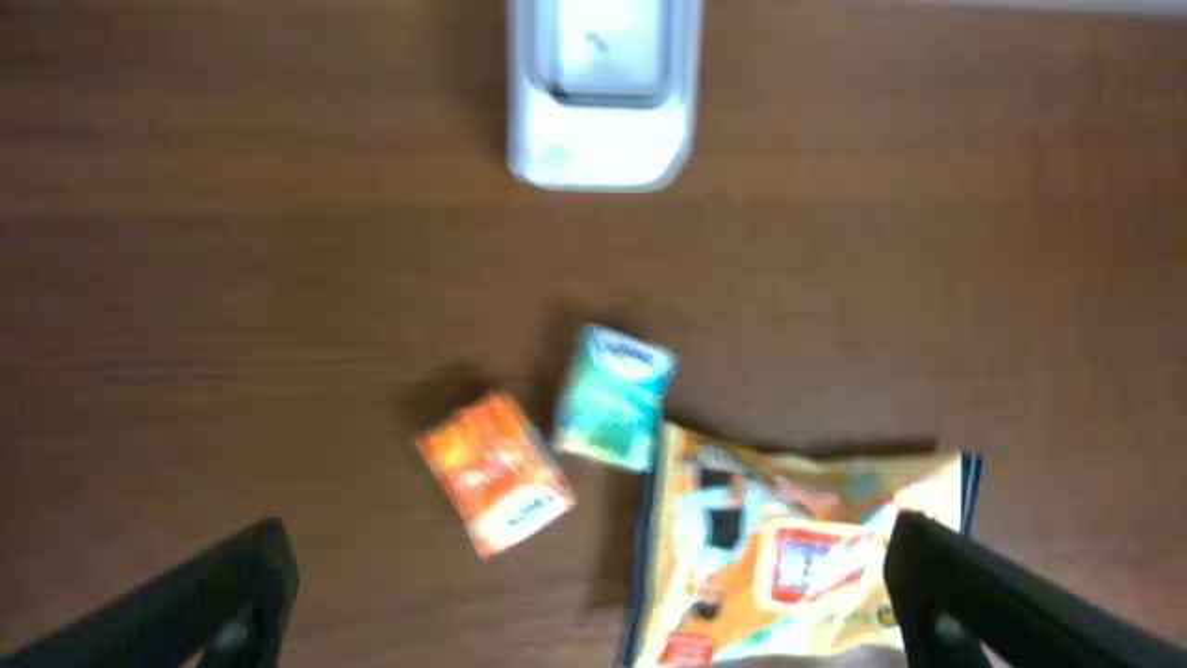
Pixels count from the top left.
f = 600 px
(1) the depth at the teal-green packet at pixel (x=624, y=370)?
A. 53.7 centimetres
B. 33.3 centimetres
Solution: B
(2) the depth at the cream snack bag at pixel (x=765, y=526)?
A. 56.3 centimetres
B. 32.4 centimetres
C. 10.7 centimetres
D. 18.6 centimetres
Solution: B
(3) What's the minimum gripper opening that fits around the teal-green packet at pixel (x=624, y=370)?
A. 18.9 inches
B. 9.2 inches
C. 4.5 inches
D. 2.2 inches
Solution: D
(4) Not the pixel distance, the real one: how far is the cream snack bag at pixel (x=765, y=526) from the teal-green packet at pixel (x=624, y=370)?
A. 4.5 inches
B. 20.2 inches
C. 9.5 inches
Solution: A
